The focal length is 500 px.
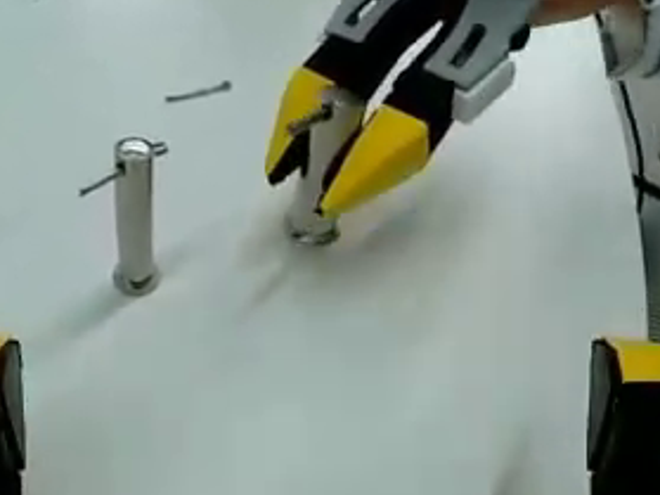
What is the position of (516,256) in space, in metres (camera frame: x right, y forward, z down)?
(0.101, 0.262, 0.009)

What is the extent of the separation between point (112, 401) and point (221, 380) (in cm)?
3.8

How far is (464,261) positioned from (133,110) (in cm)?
21.1

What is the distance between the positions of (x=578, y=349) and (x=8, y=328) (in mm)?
240

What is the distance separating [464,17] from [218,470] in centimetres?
19.2

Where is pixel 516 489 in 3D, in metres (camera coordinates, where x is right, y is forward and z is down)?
(0.067, 0.158, 0.091)

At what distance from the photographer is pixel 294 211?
22.4 centimetres

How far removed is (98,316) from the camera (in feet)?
0.566

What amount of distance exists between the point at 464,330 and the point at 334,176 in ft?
0.292

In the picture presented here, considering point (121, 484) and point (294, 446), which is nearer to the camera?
point (121, 484)

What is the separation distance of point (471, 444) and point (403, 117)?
124 millimetres

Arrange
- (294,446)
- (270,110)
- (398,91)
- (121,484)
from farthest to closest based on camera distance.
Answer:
(270,110), (398,91), (294,446), (121,484)

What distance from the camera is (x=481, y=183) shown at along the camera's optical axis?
12.31 inches

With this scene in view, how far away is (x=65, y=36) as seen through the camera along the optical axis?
1.103 ft

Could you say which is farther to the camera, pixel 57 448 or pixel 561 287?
pixel 561 287

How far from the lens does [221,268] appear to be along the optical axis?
208 millimetres

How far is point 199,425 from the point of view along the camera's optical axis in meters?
0.154

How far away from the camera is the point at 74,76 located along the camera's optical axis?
293 millimetres

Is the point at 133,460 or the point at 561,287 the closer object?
the point at 133,460

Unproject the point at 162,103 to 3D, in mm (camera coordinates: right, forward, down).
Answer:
(-107, 295, -89)

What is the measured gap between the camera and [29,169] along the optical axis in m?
0.218

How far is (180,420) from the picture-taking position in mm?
153

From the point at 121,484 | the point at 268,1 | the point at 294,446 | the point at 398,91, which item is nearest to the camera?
the point at 121,484
